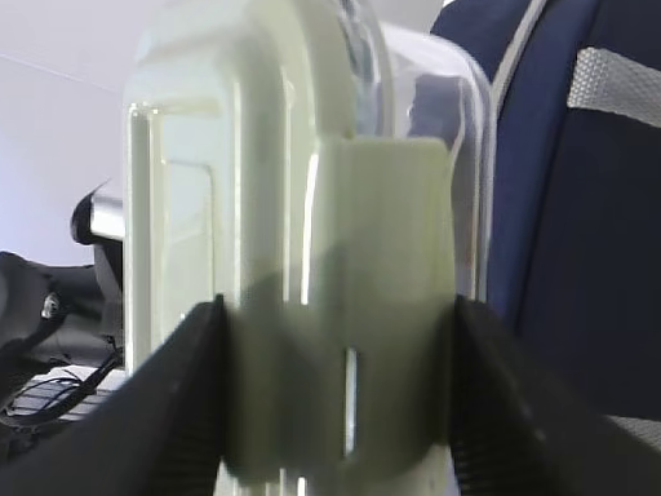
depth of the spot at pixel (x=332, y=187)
0.097m.
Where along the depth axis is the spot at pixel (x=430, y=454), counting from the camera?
0.108m.
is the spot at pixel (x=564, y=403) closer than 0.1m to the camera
Yes.
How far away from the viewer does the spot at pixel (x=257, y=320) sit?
0.105m.
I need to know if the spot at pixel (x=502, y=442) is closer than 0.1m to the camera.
Yes.
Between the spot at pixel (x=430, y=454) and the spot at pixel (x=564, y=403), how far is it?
0.032m.
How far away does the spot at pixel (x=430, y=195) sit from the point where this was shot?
0.103m.
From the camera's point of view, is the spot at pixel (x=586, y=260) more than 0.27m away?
No.
